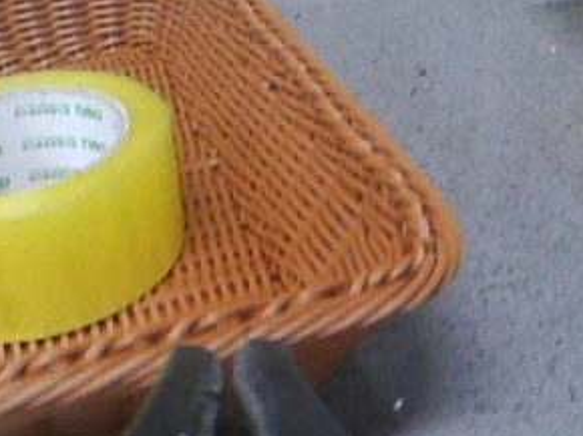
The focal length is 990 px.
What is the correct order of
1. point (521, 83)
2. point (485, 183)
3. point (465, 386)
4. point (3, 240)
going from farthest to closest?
1. point (521, 83)
2. point (485, 183)
3. point (465, 386)
4. point (3, 240)

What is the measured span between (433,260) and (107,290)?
0.378 feet

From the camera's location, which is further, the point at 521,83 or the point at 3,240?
the point at 521,83

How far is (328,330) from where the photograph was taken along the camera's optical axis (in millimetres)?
254

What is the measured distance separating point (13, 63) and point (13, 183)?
0.468 ft

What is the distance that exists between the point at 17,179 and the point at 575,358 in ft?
0.713

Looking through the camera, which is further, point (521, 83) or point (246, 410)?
point (521, 83)

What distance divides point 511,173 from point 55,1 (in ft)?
0.825

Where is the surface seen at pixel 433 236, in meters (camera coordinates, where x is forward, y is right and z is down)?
(0.278, 0.039, 0.005)

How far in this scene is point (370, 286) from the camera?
0.862 feet

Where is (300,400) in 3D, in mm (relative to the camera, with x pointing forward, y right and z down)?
(97, 1, 18)

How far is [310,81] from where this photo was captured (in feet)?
1.175

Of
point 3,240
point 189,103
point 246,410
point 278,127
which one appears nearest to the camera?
point 246,410

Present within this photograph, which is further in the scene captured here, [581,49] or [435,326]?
[581,49]

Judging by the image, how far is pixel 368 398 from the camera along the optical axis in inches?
12.58

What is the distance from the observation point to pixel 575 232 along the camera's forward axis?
0.387 meters

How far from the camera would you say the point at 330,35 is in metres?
0.560

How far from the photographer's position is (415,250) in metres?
0.273

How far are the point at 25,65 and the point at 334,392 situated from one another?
0.278 m

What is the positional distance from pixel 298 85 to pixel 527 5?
0.258m

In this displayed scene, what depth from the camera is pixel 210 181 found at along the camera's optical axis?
406 millimetres

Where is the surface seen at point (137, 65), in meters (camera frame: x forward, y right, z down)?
(0.501, -0.079, -0.078)

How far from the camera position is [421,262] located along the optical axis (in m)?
0.269
